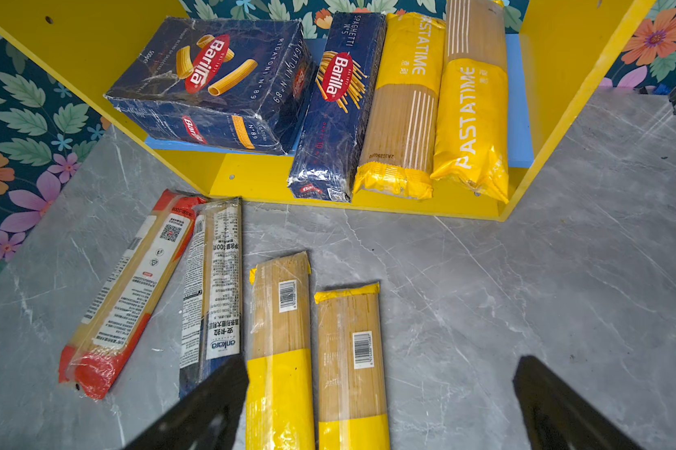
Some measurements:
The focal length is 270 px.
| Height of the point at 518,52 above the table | 147 millimeters |
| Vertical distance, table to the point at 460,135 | 189 millimeters |
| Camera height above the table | 397 millimeters |
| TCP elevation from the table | 291 millimeters |
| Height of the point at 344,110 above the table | 187 millimeters |
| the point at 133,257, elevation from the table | 32 millimeters |
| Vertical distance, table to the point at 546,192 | 0 millimeters |
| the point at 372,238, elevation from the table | 0 millimeters |
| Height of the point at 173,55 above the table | 209 millimeters |
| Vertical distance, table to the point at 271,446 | 28 millimeters |
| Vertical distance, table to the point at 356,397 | 24 millimeters |
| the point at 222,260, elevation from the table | 27 millimeters |
